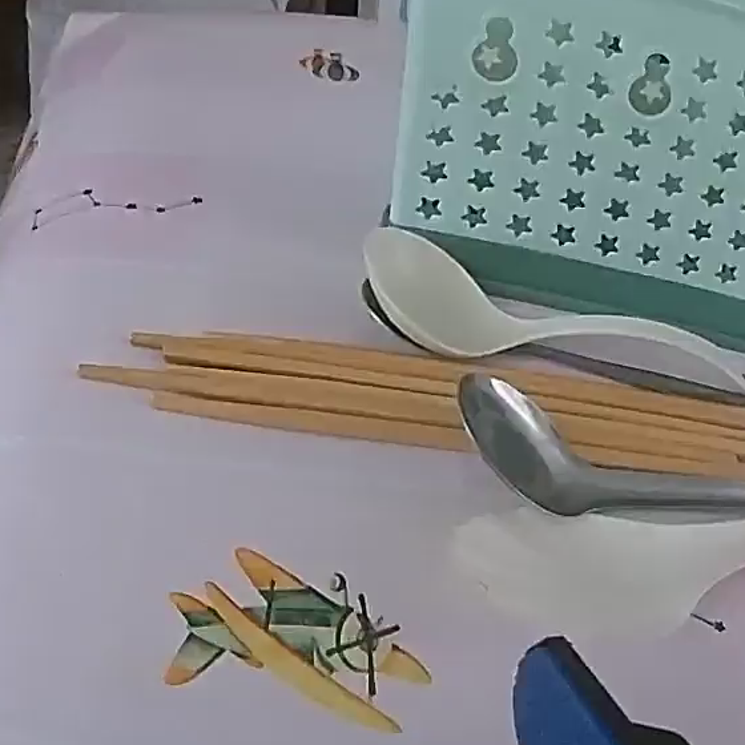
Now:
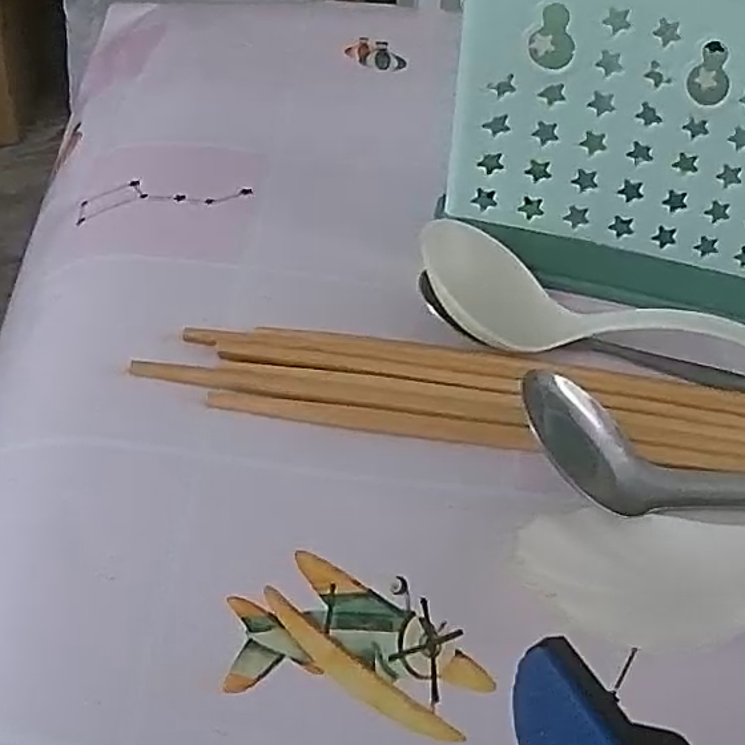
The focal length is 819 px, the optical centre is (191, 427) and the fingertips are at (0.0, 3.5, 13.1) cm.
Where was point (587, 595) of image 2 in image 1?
[524, 591]
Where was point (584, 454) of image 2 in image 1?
[521, 455]
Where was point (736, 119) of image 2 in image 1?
[678, 129]
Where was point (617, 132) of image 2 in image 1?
[560, 142]
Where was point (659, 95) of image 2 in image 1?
[601, 106]
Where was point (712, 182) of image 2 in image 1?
[654, 191]
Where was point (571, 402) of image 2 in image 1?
[507, 404]
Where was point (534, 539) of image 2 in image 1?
[471, 538]
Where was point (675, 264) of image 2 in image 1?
[617, 271]
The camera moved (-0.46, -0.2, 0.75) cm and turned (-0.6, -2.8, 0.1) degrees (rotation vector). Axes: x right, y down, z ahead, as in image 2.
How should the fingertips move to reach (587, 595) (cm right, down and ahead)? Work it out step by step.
Match in image 1: (524, 591)
Lens distortion: too large to triangulate
Depth by eye: about 20.7 cm
Right of the camera: about 11.1 cm
Down from the camera: about 4.7 cm
Offset = (right, down, depth) - fingertips = (11.1, 4.7, 20.7) - (0.0, 3.5, 13.1) = (11.1, 1.2, 7.6) cm
Between the fingers? no
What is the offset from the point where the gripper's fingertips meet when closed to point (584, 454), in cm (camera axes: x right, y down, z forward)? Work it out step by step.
Match in image 1: (521, 455)
Lens distortion: too large to triangulate
Depth by eye: about 21.0 cm
Right of the camera: about 11.0 cm
Down from the camera: about 0.8 cm
Offset = (right, down, depth) - fingertips = (11.0, 0.8, 21.0) - (0.0, 3.5, 13.1) = (11.0, -2.7, 7.9) cm
Between the fingers? no
